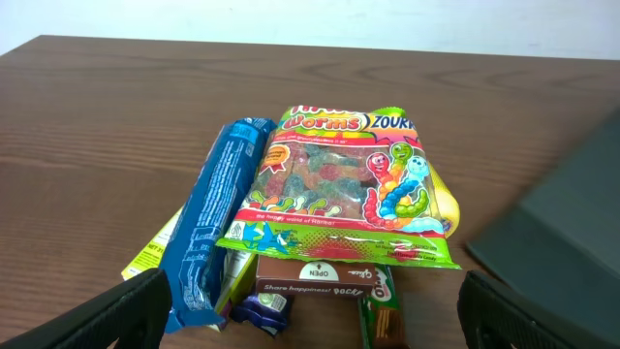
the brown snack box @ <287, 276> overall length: 0.07 metres
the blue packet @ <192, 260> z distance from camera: 0.18 metres
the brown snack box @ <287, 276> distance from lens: 0.19 metres
